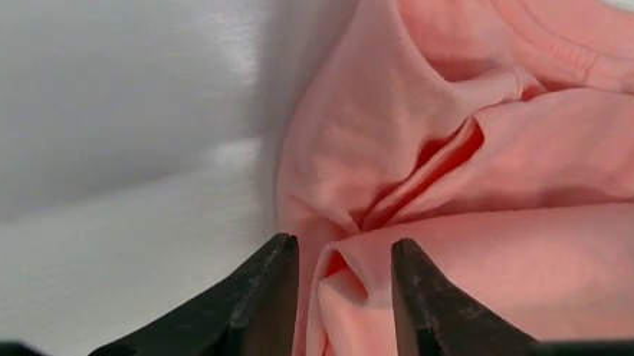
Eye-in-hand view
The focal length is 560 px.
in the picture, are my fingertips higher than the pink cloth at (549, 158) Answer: no
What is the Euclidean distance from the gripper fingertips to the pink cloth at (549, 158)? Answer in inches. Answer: 4.6 inches
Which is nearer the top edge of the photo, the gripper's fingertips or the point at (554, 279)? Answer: the gripper's fingertips
